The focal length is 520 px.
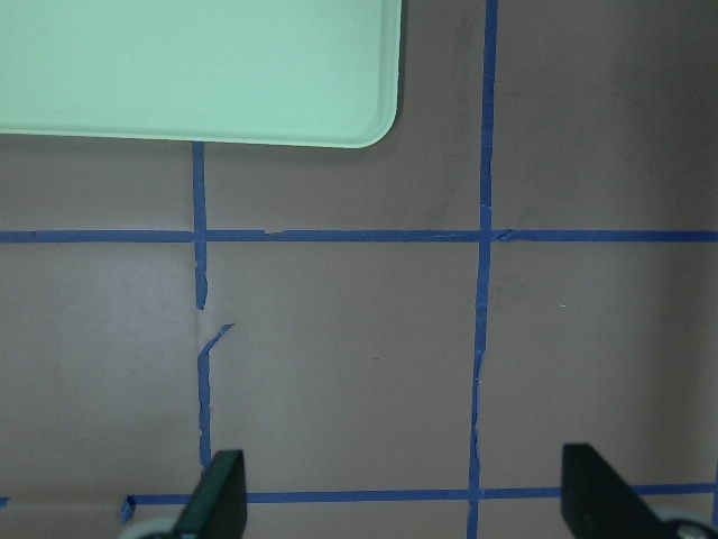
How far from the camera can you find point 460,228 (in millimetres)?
452

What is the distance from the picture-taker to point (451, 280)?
45.7 cm

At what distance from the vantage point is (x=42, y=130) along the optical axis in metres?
0.420

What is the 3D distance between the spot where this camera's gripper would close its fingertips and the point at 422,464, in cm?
34.0

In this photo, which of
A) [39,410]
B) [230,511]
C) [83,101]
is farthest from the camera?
[39,410]

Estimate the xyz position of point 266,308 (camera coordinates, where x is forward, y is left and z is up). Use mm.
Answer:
(453, 82, -32)

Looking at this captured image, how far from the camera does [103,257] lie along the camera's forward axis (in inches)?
17.41

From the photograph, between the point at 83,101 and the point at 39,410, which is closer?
the point at 83,101

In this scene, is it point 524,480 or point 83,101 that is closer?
point 83,101

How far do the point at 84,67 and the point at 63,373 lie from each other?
25.8 centimetres

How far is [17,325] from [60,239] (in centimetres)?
8.4

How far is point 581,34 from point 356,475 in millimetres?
431

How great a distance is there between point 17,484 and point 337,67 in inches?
18.13

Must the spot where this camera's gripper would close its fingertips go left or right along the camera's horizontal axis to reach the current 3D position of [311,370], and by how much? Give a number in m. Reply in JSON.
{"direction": "left", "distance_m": 0.056}

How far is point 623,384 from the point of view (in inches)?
18.72

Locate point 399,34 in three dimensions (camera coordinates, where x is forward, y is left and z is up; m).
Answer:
(0.427, -0.032, 0.195)

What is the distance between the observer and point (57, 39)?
0.417 m

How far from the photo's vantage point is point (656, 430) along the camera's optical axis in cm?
48.2

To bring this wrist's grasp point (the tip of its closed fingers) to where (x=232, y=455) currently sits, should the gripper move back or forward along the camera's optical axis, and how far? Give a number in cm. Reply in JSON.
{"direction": "back", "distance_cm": 2.0}

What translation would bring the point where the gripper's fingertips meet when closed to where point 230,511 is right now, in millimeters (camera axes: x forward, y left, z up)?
(-30, 45, -3)

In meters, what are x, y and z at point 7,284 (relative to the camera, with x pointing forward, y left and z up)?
(0.442, 0.301, -0.011)

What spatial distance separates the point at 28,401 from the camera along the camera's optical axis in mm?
454

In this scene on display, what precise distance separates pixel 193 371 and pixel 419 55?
33.2cm

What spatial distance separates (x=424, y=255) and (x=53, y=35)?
35.2cm

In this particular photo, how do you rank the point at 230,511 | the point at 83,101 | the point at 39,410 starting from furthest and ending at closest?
the point at 39,410 > the point at 83,101 > the point at 230,511

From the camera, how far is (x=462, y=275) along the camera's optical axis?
45.7 centimetres
